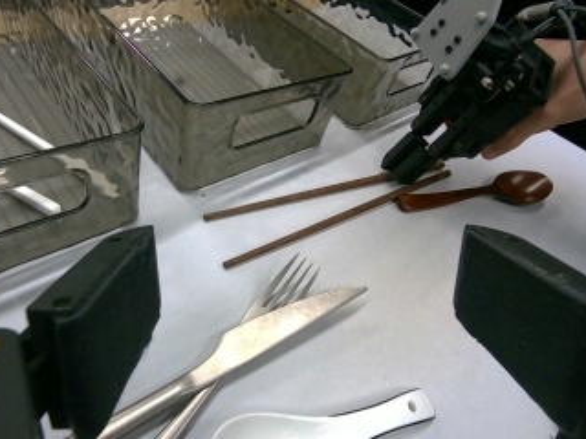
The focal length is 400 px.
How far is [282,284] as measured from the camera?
0.259 m

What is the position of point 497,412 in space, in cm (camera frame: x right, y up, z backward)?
(12.2, -11.6, -24.3)

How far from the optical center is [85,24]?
0.297 m

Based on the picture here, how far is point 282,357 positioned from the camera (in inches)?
8.88

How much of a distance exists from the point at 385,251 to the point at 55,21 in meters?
0.346

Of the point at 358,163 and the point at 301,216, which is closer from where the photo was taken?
the point at 301,216

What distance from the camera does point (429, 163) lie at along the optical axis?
0.342 meters

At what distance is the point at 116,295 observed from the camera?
0.074 meters

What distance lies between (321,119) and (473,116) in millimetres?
117

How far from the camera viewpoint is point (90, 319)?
0.065 m

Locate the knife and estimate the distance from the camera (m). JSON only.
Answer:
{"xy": [255, 337], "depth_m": 0.219}

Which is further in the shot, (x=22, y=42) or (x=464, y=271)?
(x=22, y=42)

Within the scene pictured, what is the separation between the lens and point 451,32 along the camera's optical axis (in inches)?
10.02

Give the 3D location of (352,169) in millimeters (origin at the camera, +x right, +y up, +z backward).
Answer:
(53, 45, -360)

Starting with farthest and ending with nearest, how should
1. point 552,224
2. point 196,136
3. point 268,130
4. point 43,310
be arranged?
1. point 552,224
2. point 268,130
3. point 196,136
4. point 43,310

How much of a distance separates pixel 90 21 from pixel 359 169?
248mm

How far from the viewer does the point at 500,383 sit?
25.7 centimetres
